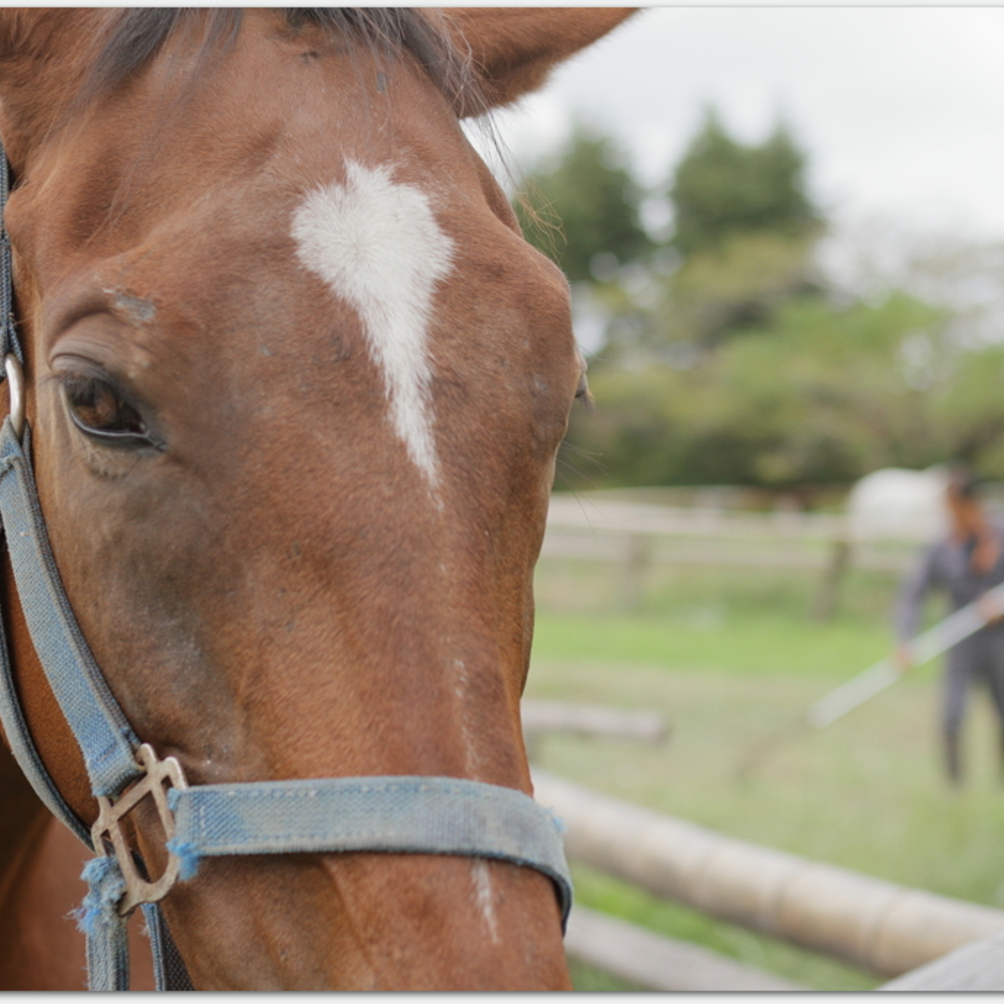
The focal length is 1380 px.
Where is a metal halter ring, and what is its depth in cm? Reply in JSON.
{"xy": [120, 842], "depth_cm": 68.1}
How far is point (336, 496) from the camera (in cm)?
64.9
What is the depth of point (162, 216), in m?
0.692
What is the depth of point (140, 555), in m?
0.668
